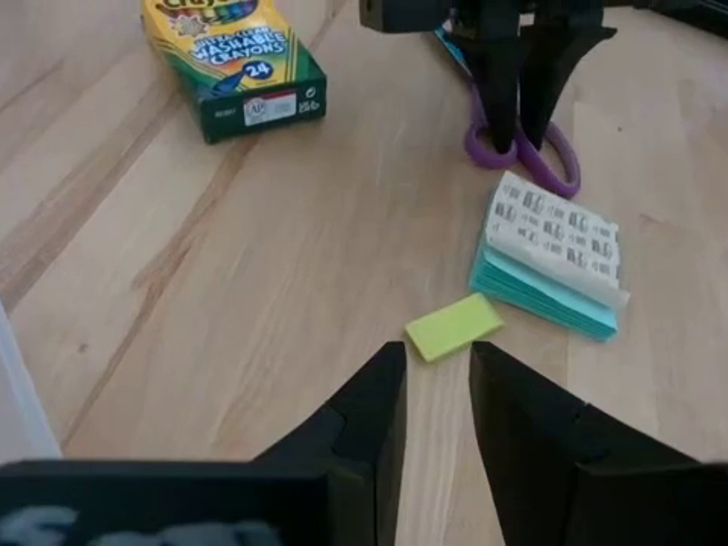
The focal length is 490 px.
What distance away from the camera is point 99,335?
198mm

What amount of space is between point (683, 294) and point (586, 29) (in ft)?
0.517

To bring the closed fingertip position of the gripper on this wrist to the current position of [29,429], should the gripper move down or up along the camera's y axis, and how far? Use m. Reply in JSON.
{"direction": "down", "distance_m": 0.034}

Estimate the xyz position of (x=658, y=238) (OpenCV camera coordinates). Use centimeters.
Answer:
(18.1, -2.1, 29.1)

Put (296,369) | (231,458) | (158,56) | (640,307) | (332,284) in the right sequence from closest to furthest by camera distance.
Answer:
(231,458)
(296,369)
(332,284)
(640,307)
(158,56)

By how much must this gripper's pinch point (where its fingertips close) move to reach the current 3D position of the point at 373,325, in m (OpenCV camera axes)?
(-0.011, 0.005, 0.115)

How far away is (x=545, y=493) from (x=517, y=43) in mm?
248

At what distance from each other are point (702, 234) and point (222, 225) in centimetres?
29.2

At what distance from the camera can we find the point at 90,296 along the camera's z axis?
207 mm

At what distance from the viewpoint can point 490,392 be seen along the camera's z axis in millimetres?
87

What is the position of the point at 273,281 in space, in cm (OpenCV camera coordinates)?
(-4.1, 0.4, 22.6)

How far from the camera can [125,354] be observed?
0.643 ft

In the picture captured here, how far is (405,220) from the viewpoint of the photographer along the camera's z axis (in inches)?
10.30

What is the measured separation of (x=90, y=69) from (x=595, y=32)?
28.2 cm

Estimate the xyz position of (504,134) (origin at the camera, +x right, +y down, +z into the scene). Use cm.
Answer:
(8.4, -8.3, 28.9)

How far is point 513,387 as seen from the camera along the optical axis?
0.259 ft

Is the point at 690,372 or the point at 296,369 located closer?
the point at 296,369

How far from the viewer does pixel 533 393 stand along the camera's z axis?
0.250 ft

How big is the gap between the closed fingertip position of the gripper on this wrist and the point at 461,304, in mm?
126

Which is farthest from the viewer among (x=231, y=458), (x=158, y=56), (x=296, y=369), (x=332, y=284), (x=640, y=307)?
(x=158, y=56)

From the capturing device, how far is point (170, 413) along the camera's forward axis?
7.35 inches

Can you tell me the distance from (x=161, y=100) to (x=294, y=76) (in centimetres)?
7.7

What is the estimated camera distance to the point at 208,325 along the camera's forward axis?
0.686 ft

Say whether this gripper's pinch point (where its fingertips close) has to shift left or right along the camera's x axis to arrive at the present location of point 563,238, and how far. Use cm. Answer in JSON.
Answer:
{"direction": "right", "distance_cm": 9.3}

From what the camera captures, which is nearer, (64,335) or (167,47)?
(64,335)

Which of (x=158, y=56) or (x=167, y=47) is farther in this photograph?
(x=158, y=56)

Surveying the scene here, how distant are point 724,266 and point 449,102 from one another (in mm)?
201
